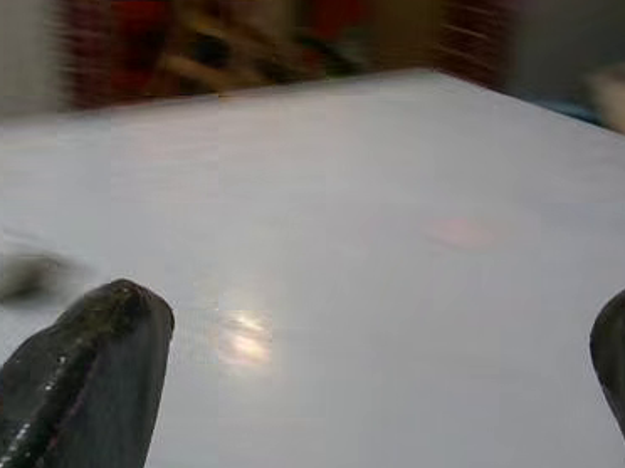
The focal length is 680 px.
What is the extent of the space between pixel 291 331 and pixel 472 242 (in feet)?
0.588

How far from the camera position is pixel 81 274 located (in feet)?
1.338

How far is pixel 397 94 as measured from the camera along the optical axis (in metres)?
0.913

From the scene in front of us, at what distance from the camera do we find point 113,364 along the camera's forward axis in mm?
79

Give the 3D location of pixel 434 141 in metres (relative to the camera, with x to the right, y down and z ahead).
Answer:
(0.143, -0.107, 0.808)

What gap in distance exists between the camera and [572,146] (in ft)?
2.742

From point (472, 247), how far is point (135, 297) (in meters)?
0.408

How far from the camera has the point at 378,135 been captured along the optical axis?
32.05 inches

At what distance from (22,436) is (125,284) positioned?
36mm

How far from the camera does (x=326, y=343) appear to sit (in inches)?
14.18

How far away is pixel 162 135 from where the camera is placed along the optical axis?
798mm

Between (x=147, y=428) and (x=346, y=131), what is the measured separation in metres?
0.739

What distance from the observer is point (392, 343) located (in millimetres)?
364

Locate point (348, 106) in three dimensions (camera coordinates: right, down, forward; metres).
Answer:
(0.046, -0.159, 0.868)

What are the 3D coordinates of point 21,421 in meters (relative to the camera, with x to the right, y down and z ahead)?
(-0.027, 0.018, 0.063)

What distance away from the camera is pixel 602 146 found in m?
0.844
